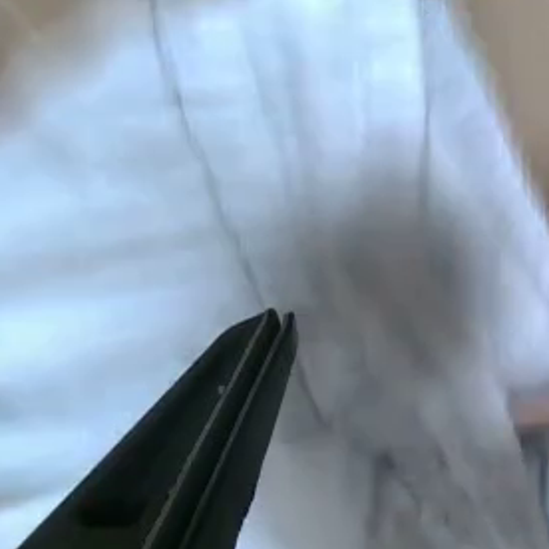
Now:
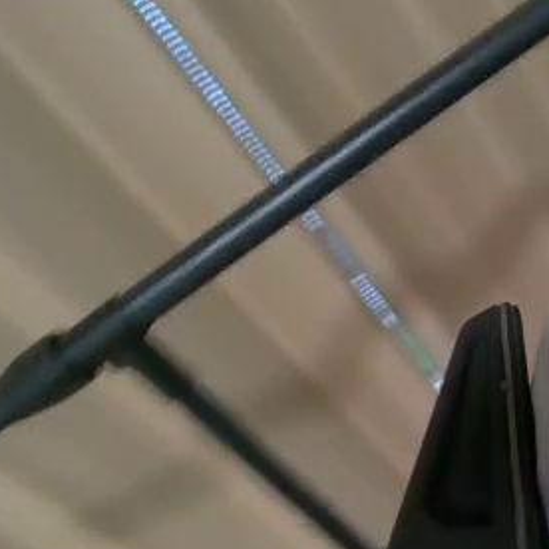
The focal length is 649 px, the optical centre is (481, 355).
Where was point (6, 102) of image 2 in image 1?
out of view
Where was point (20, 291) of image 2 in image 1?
out of view
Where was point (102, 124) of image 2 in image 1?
out of view
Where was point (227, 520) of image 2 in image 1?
out of view
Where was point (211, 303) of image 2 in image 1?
out of view
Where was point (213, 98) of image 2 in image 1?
out of view
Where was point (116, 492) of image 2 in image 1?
out of view
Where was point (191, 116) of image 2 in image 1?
out of view
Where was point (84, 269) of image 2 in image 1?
out of view
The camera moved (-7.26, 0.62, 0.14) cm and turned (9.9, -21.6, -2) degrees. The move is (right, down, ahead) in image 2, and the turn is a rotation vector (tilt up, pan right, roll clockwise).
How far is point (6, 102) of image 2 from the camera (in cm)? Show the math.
Same point in image 1: out of view, so can't triangulate
Depth: about 54.6 cm
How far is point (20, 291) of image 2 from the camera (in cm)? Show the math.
Same point in image 1: out of view, so can't triangulate
Depth: about 58.9 cm
